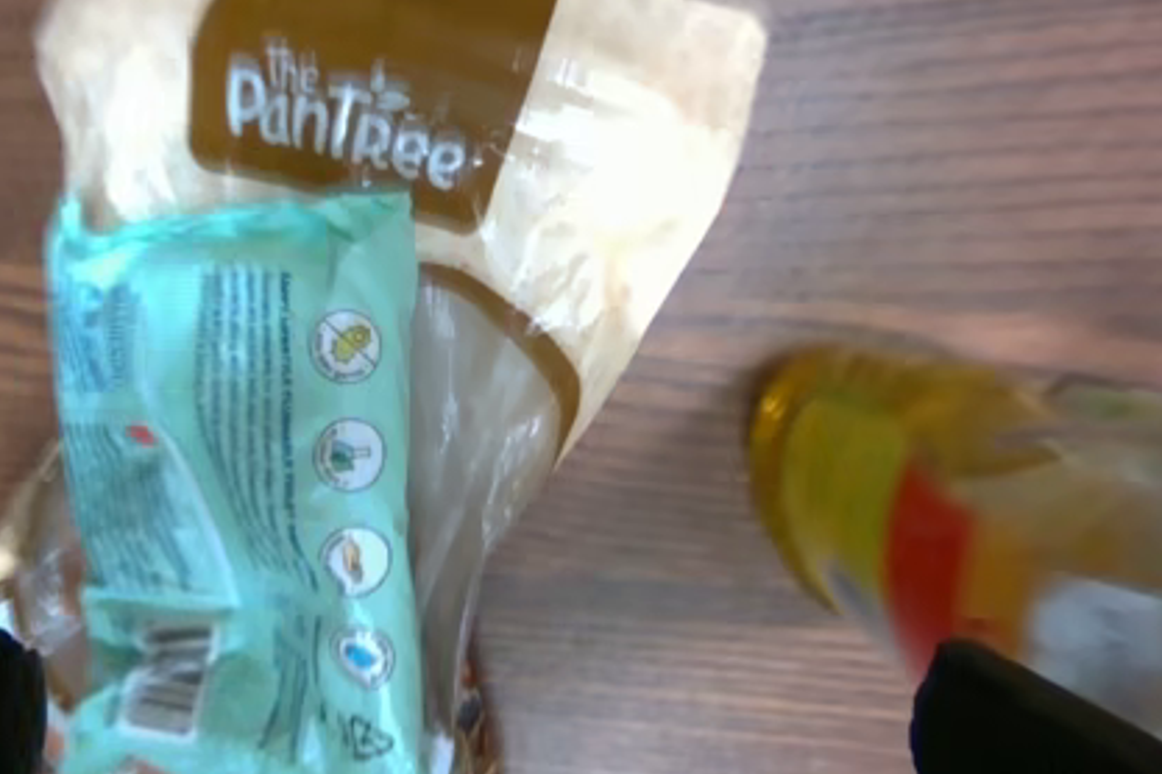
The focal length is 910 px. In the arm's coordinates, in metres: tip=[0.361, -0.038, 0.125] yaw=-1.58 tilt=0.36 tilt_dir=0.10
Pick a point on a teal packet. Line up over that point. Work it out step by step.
Teal packet: at (232, 307)
Where the gripper would land: (475, 486)
Offset right in the image ≈ -0.044 m
Offset up in the image ≈ 0.037 m
Image right, in the arm's axes = (cos(yaw), sin(yaw)) = (cos(-1.58), sin(-1.58)) = (-0.009, -1.000)
Image up, in the arm's axes = (-sin(yaw), cos(yaw)) = (1.000, -0.009)
Move = offset right · image right + offset up · image up = -0.044 · (-0.009, -1.000) + 0.037 · (1.000, -0.009) = (0.037, 0.044) m
New position = tip + move = (0.361, -0.038) + (0.037, 0.044) = (0.398, 0.006) m
Distance to move = √(0.037² + 0.044²) = 0.057 m
Lined up already (within 0.02 m)? 0.057 ≥ 0.02, so no
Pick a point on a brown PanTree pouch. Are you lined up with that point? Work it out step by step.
Brown PanTree pouch: at (282, 57)
Where the gripper would land: (475, 486)
Offset right in the image ≈ -0.040 m
Offset up in the image ≈ 0.086 m
Image right, in the arm's axes = (cos(yaw), sin(yaw)) = (cos(-1.58), sin(-1.58)) = (-0.009, -1.000)
Image up, in the arm's axes = (-sin(yaw), cos(yaw)) = (1.000, -0.009)
Move = offset right · image right + offset up · image up = -0.040 · (-0.009, -1.000) + 0.086 · (1.000, -0.009) = (0.086, 0.039) m
New position = tip + move = (0.361, -0.038) + (0.086, 0.039) = (0.447, 0.001) m
Distance to move = √(0.086² + 0.039²) = 0.094 m
Lined up (within 0.02 m)? 0.094 ≥ 0.02, so no
